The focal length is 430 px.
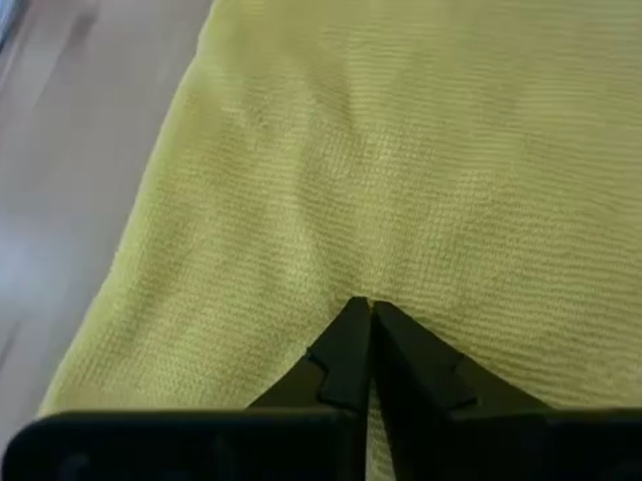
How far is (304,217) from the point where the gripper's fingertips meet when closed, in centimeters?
3.1

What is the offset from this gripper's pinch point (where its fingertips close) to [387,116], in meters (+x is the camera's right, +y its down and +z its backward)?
(0.005, -0.053, -0.007)

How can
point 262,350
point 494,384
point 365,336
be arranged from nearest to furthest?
1. point 494,384
2. point 365,336
3. point 262,350

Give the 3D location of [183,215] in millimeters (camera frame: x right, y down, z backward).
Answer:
(-38, -7, -120)

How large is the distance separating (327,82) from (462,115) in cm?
3.9

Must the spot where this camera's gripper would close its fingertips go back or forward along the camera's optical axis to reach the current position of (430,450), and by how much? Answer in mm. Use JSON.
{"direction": "back", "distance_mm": 46}

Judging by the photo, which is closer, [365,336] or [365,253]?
[365,336]

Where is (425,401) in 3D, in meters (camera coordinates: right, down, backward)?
(0.016, 0.024, -0.064)

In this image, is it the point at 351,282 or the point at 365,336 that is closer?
the point at 365,336

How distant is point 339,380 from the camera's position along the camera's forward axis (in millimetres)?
66

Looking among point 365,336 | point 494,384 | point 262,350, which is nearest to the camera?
point 494,384

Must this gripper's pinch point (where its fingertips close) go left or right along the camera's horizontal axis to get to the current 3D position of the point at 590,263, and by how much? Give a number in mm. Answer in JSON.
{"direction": "right", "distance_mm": 47}

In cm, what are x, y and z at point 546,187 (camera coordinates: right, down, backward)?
(5.3, -1.3, -10.1)

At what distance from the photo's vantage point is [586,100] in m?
0.107

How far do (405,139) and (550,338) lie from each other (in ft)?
0.193

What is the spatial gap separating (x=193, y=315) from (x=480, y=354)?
0.231ft

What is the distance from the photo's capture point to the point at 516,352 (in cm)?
9.3

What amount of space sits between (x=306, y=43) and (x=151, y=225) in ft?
0.231

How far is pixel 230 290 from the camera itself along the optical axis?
11.1 centimetres

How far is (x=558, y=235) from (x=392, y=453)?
0.198 feet

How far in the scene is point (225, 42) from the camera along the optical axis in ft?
0.445

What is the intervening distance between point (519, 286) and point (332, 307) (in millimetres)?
43

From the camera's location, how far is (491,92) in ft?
0.369

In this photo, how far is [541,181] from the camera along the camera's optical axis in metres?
0.102

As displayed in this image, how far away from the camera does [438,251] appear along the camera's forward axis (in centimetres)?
10.2

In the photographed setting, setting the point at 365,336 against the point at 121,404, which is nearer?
the point at 365,336

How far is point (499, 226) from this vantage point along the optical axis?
0.100m
